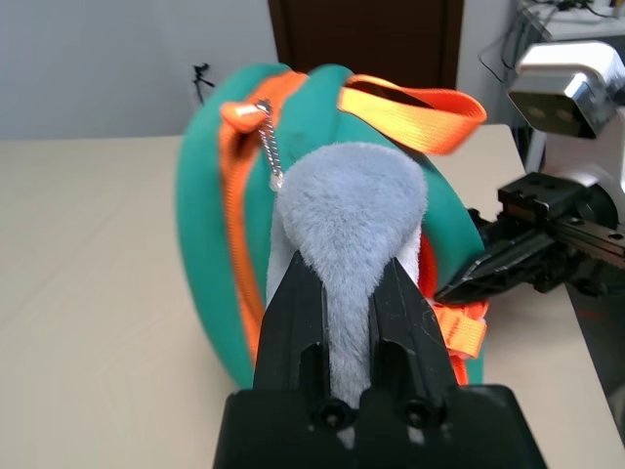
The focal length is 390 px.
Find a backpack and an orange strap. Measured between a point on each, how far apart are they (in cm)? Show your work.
Backpack: pixel (330, 105), depth ≈ 19.5 cm
Orange strap: pixel (437, 129), depth ≈ 19.0 cm
Offset across the image ≈ 5.4 cm
Depth offset = 19.5 - 19.0 = 0.5 cm
Straight-line distance = sqrt(offset across the image^2 + depth offset^2) = sqrt(5.4^2 + 0.5^2) = 5.4 cm
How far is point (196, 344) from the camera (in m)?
0.372
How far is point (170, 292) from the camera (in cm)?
43.1
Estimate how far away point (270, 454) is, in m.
0.056
